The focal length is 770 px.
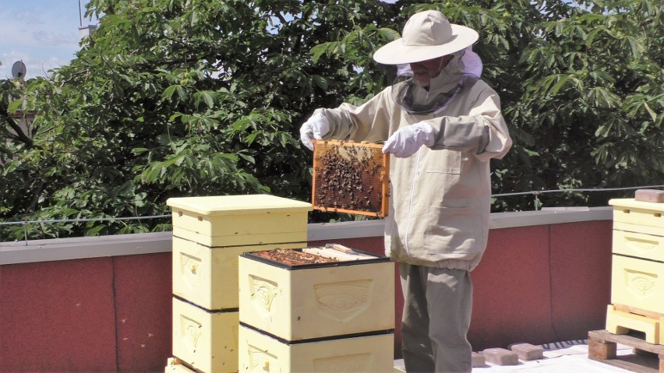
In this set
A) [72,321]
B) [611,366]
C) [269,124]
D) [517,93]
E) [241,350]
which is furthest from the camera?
[517,93]

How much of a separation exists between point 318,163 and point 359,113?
11.1 inches

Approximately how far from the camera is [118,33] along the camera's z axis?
575 centimetres

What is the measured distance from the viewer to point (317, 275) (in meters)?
2.64

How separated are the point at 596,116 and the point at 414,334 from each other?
11.3ft

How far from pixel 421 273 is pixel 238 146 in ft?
8.24

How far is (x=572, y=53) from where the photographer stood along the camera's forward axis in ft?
19.0

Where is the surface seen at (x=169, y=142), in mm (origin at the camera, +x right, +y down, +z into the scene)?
(-1095, -294, 5176)

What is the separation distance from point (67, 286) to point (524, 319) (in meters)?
2.73

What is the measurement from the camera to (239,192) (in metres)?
4.86

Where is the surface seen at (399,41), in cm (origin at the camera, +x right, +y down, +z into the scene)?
(28, -59, 314)

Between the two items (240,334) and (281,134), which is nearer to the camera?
(240,334)

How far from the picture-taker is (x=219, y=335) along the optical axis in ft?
9.95

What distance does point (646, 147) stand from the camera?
5895 millimetres

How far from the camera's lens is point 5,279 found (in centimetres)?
344

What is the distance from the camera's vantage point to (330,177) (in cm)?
309

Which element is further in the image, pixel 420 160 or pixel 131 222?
pixel 131 222

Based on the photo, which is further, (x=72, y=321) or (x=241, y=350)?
(x=72, y=321)

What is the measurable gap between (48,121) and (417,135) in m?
3.45

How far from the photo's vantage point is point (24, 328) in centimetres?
347

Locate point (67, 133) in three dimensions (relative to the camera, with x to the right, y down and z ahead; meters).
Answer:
(-1.77, -0.35, 5.13)

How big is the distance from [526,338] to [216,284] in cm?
250

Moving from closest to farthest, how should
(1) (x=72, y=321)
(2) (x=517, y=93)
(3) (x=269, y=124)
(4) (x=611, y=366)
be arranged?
1. (1) (x=72, y=321)
2. (4) (x=611, y=366)
3. (3) (x=269, y=124)
4. (2) (x=517, y=93)
